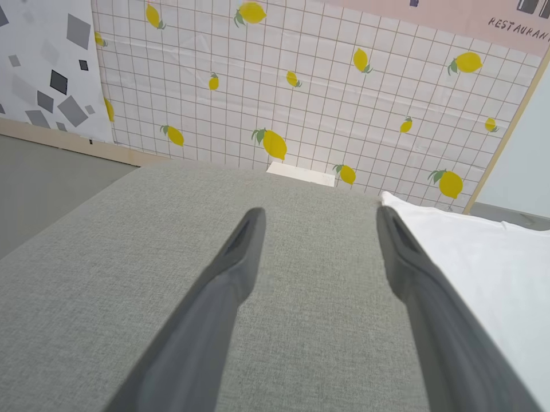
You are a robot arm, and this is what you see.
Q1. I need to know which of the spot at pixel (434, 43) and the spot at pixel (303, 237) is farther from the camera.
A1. spot at pixel (434, 43)

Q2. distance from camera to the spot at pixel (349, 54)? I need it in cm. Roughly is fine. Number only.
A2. 72

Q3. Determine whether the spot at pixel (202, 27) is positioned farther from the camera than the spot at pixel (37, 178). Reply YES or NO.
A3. NO

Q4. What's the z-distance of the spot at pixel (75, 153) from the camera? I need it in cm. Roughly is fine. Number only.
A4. 116

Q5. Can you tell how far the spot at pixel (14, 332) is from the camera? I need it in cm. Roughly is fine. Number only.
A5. 20

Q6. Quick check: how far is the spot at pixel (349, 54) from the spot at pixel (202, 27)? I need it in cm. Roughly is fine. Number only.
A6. 42

